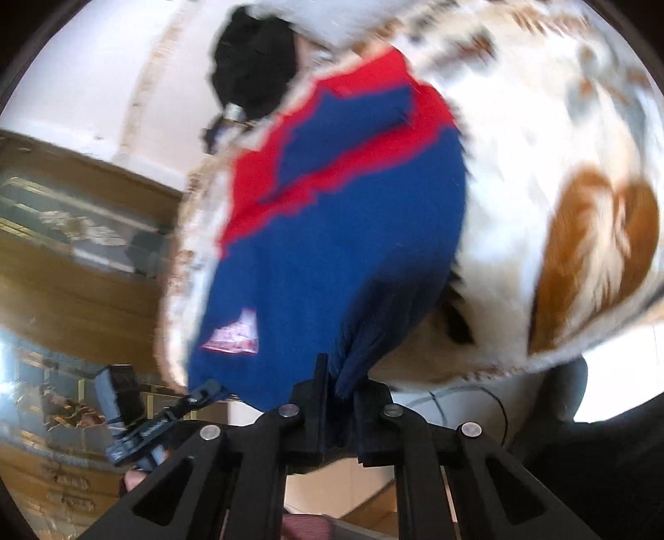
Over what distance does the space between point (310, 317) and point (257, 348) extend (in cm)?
8.2

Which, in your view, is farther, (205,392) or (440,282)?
(205,392)

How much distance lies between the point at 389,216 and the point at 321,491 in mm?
810

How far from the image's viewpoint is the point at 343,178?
0.700 feet

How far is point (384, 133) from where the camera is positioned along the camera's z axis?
0.651ft

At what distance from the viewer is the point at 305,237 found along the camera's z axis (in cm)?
23.1

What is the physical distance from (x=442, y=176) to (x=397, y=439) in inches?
6.29

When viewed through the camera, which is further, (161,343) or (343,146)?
(161,343)

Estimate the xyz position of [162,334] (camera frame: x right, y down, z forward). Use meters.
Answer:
(-0.511, 0.122, 0.613)

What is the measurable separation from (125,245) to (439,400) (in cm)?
140.5

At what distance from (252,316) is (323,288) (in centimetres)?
10.3

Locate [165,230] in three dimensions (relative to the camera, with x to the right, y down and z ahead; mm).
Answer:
(-909, -332, 1108)

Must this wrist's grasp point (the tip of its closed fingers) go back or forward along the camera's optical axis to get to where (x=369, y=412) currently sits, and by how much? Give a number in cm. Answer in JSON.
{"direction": "back", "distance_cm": 4.6}

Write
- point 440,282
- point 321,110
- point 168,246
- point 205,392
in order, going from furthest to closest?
1. point 168,246
2. point 321,110
3. point 205,392
4. point 440,282

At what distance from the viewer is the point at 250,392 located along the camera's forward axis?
0.25 m

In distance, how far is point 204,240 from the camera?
0.51 metres

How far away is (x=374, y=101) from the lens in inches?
8.35

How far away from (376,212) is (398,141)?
7.2 cm

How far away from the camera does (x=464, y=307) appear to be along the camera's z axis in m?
0.14

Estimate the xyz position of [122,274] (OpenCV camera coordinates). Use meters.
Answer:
(-1.004, -0.087, 0.879)

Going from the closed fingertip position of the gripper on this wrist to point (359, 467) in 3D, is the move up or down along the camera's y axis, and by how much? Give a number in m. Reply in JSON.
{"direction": "down", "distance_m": 0.435}

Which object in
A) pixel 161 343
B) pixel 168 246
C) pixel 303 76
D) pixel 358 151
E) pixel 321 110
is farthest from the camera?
pixel 168 246

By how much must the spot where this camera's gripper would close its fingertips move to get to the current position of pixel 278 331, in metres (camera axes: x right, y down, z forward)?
(-0.056, 0.000, 0.107)

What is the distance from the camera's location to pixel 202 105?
2.606 feet

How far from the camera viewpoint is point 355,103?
0.752ft

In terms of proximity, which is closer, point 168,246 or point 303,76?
point 303,76

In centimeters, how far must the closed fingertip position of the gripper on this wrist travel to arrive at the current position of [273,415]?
5.6
